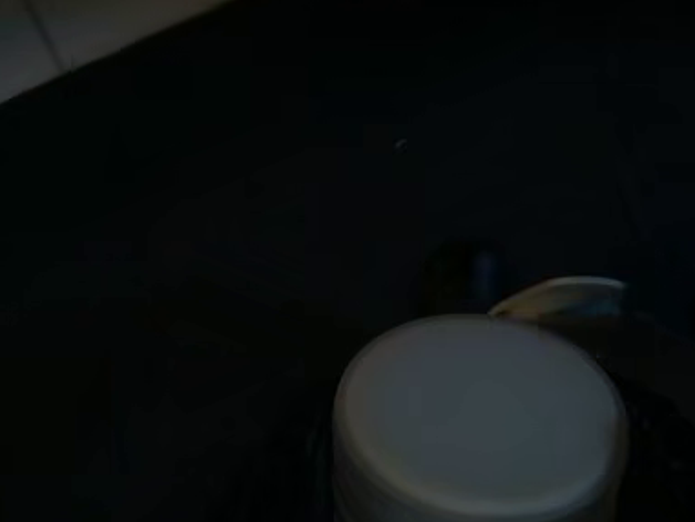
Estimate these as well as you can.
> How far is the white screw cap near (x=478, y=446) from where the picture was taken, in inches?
Estimated at 3.0 inches.
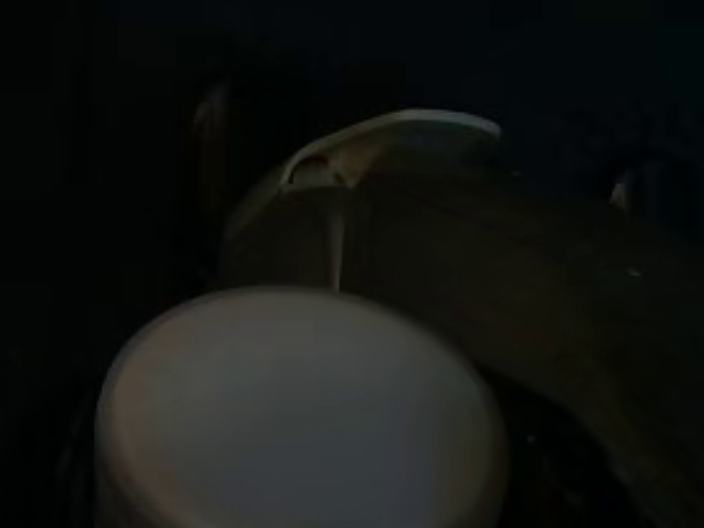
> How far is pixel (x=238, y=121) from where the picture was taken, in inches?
Estimated at 21.4 inches.
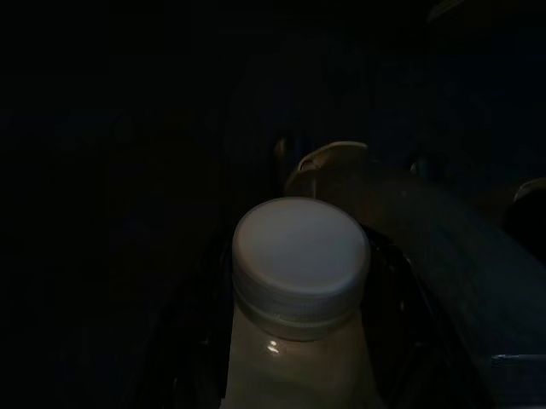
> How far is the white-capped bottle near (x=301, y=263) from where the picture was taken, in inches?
Estimated at 3.2 inches.
